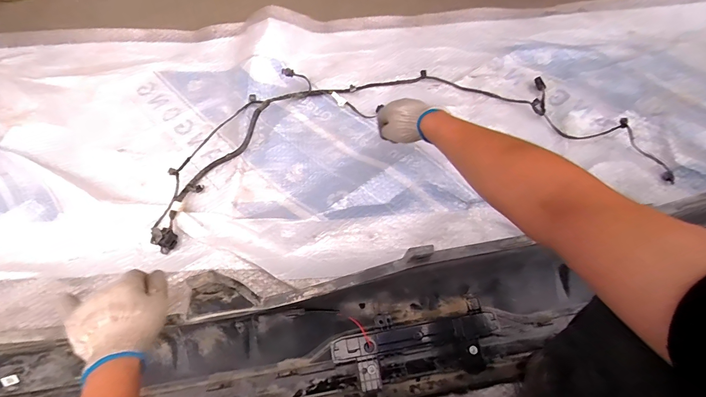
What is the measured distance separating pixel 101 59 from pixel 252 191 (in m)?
0.597

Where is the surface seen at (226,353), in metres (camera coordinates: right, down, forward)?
(-0.226, 0.275, 0.593)

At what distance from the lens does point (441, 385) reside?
58.6 cm

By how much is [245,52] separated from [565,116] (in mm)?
807

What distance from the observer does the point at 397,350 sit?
598 mm

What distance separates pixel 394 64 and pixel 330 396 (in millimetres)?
741

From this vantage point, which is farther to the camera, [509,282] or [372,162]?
[372,162]

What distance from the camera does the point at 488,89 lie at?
0.842m

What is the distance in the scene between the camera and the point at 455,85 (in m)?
0.836

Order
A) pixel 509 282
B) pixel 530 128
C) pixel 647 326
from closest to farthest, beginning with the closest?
pixel 647 326
pixel 509 282
pixel 530 128

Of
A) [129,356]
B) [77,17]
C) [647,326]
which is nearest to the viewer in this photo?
[647,326]

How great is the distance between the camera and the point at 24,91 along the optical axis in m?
0.854

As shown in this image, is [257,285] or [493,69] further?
[493,69]

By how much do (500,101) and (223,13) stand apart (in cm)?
88.6

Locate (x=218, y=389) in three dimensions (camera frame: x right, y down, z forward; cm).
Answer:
(-22.9, 32.6, 56.9)

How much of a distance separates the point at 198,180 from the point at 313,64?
0.417 m

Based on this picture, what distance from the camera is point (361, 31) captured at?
89.5cm

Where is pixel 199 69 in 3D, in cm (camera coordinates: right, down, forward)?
(-40.9, -34.5, 88.8)

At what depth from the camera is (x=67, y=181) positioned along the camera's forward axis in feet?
2.428

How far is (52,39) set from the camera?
0.922 metres

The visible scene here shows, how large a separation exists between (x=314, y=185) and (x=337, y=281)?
33.8 cm

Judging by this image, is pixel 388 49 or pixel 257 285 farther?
pixel 388 49

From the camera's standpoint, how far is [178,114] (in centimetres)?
83.0
